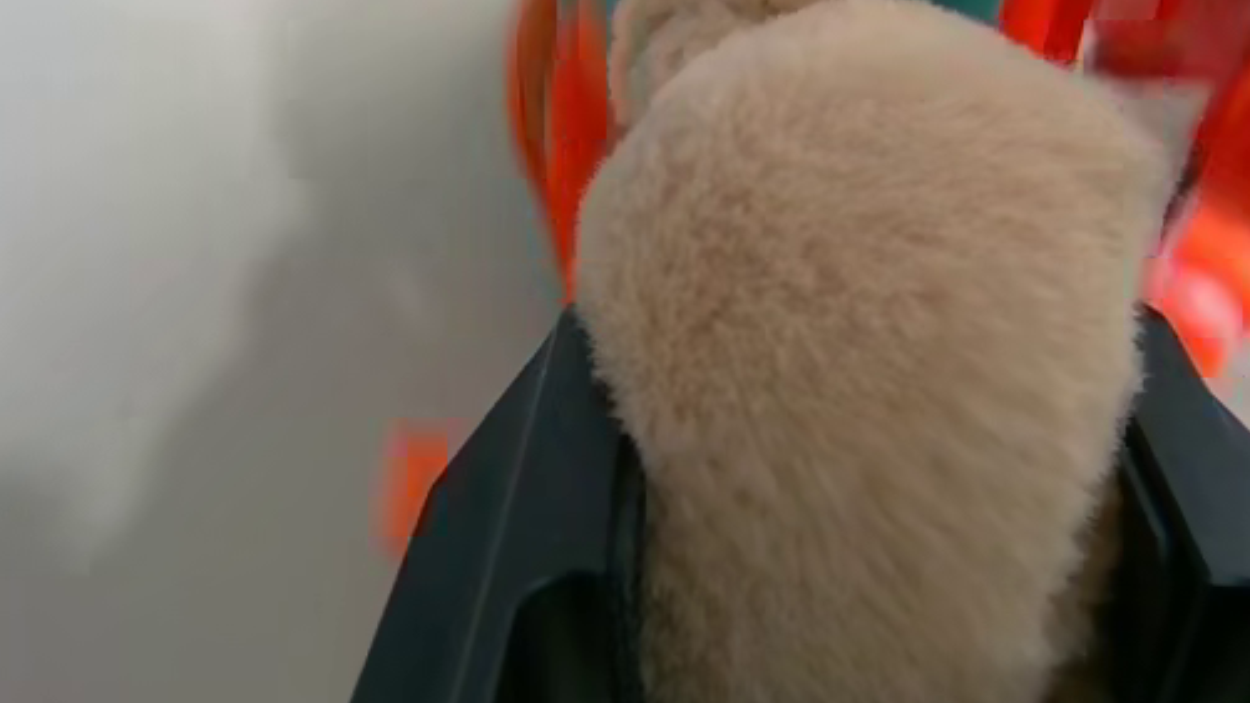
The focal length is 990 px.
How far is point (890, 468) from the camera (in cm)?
6.0
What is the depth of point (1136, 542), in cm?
6.2
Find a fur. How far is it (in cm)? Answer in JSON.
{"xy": [866, 368], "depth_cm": 6.1}
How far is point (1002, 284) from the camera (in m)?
0.06
